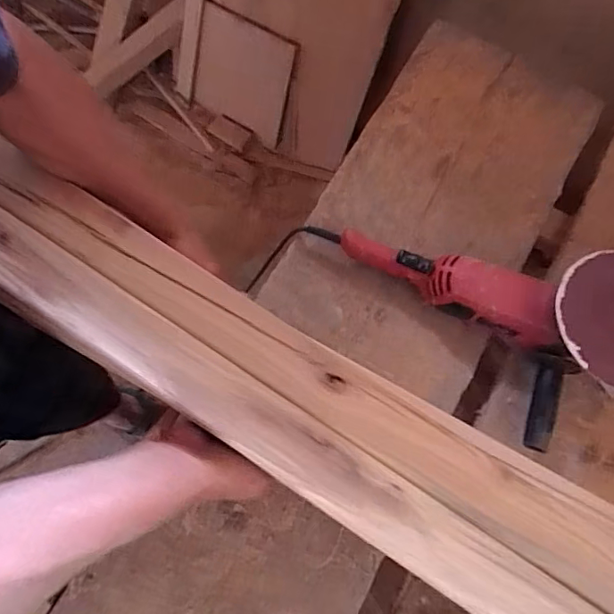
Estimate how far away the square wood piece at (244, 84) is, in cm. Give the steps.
Opposite edges: (206, 2), (273, 148)
Actual size ≈ 49.0 cm
Size in pixels = √((273 − 206)² + (148 − 2)²) = 161 px
Focal length ≈ 500 px
Distance from the camera = focal length × actual size / size in pixels = 500 × 49.0 / 161 = 152.2 cm
